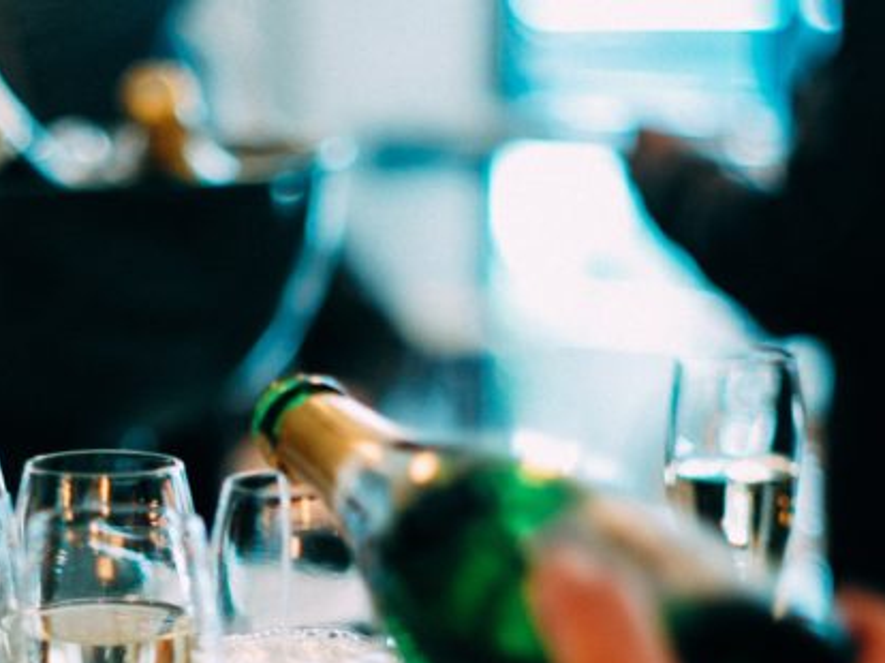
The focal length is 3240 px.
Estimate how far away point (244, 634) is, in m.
1.392
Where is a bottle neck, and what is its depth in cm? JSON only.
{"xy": [351, 458], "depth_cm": 129.5}
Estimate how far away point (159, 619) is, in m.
1.372
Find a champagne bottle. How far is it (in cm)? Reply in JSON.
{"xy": [488, 561], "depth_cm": 126.6}
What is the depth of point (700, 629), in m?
1.053
